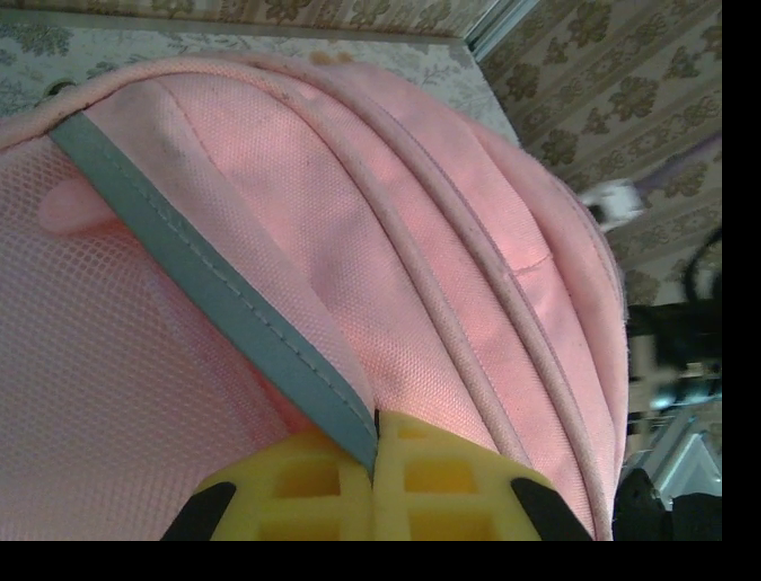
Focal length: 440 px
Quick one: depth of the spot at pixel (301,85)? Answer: 12.9 cm
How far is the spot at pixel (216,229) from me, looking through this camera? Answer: 8.5 cm
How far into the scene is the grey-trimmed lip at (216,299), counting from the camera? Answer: 7.5 cm
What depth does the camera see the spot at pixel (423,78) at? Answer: 68.3 cm
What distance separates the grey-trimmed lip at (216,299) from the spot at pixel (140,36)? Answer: 49.9 cm
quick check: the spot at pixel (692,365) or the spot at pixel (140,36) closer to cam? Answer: the spot at pixel (692,365)
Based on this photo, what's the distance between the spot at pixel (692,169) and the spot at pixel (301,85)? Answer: 72.9 cm
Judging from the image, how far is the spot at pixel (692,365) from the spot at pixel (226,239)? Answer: 24.4 cm
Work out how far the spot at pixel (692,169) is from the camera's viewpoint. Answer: 64.6 cm
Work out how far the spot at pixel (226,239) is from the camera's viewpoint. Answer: 8.5 cm
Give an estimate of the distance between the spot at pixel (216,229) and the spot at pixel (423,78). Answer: 67.7 cm
